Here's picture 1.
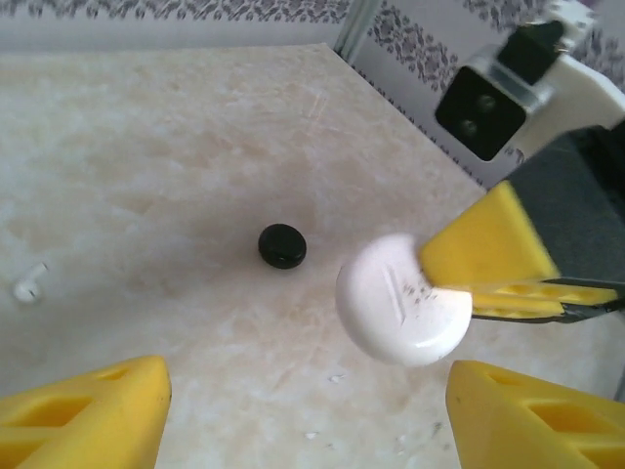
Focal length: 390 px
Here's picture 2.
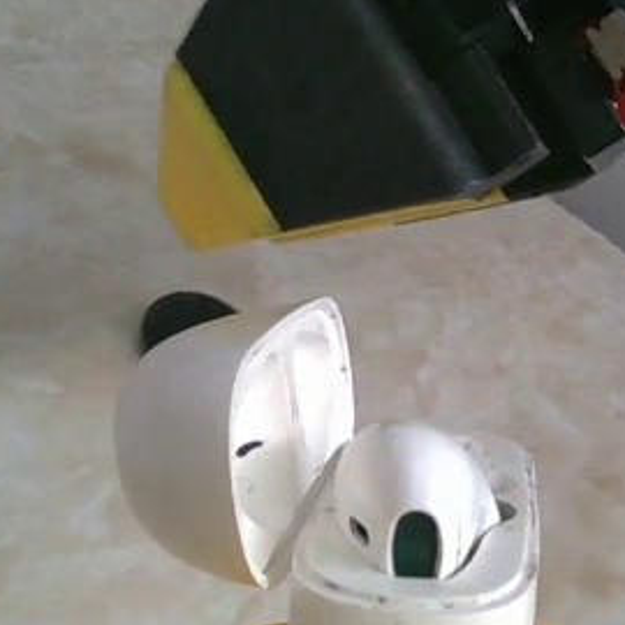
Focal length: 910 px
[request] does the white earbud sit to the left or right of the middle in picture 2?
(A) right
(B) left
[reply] (A)
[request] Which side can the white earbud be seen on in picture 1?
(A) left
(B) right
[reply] (A)
